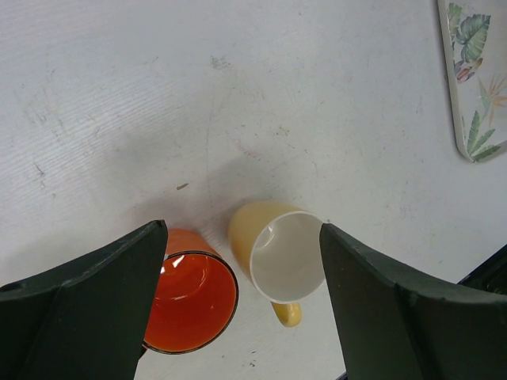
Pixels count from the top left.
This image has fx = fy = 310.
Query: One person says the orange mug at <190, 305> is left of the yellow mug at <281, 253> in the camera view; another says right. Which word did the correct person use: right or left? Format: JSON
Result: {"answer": "left"}
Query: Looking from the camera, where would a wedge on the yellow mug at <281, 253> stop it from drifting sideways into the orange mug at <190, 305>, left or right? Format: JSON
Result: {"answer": "left"}
